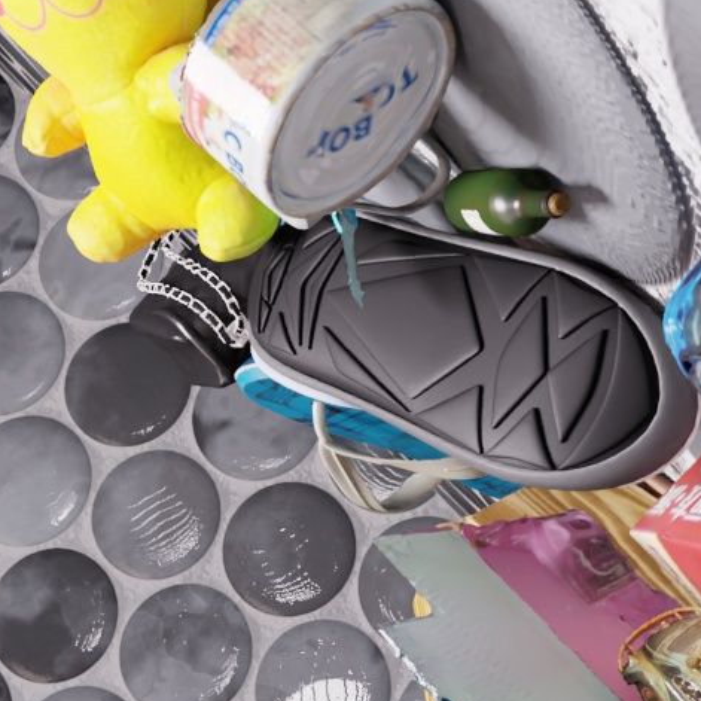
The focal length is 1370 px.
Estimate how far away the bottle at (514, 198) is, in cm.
50.4
